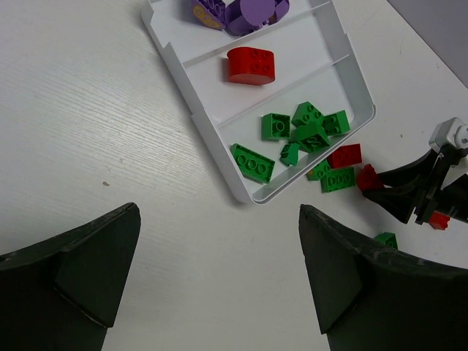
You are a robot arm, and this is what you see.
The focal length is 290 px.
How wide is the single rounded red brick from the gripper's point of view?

5.8 centimeters.

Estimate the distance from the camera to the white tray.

31.6 centimeters.

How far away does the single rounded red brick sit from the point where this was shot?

33.8 centimeters.

